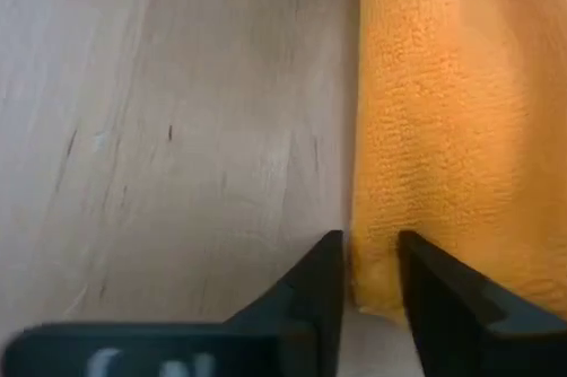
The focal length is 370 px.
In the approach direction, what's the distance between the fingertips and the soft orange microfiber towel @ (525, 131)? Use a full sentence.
The remaining forward travel before the fingers are even with the soft orange microfiber towel is 0.011 meters.
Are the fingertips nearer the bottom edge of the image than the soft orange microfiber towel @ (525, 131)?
Yes.
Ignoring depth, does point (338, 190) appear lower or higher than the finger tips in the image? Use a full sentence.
In the image, point (338, 190) appears higher than the finger tips.
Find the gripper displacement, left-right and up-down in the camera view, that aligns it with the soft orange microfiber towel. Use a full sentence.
In the wrist camera view, aligning the jaws with the soft orange microfiber towel takes a move of 0.047 meters to the right and 0.035 meters up.
